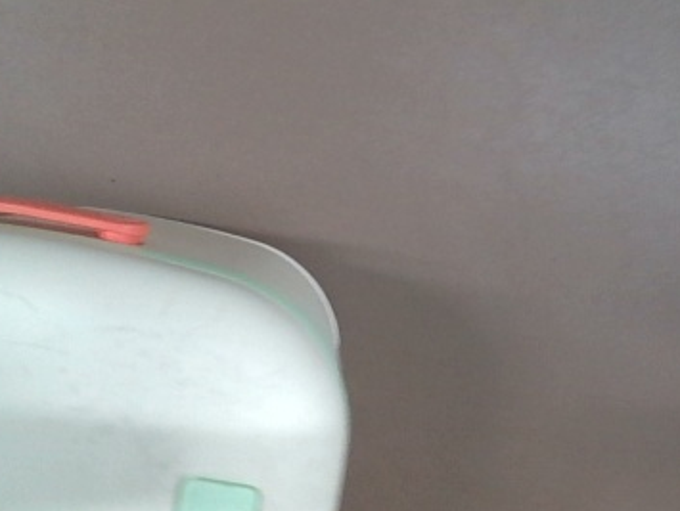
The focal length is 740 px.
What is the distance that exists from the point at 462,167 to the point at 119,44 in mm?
190

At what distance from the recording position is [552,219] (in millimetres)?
404

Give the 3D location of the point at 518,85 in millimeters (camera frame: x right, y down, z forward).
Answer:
(95, -90, 395)

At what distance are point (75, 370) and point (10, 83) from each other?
23.0cm

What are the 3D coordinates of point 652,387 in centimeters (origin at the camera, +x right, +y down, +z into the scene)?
(18.2, 7.7, 41.5)

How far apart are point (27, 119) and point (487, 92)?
0.242 m

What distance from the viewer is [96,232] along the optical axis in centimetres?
26.7

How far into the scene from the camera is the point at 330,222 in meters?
0.405

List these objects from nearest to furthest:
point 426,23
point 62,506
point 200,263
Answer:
point 62,506
point 200,263
point 426,23

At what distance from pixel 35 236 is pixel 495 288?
250mm

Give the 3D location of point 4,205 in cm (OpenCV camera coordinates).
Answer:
(-11.6, -1.7, 26.4)

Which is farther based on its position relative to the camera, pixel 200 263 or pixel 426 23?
pixel 426 23

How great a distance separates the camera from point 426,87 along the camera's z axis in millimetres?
396

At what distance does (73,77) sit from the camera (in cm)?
39.6

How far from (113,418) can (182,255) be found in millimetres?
65

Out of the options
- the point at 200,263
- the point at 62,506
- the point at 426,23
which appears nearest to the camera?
the point at 62,506

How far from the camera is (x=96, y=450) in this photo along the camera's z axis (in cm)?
22.8

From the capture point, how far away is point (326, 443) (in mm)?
240

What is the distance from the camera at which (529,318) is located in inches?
16.18

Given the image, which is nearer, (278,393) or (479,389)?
(278,393)

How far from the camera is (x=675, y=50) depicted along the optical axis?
0.393 m

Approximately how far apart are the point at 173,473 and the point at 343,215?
204 mm

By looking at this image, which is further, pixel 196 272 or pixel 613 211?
pixel 613 211
